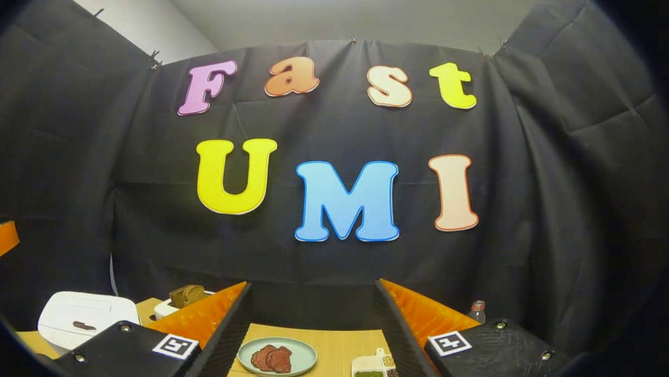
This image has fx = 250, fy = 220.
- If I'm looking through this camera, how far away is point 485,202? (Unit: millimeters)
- 777 mm
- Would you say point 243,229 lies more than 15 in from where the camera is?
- yep
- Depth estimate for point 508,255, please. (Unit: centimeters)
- 67 cm
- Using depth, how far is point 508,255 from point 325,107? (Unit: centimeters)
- 94 cm
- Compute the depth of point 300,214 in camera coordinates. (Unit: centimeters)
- 80 cm
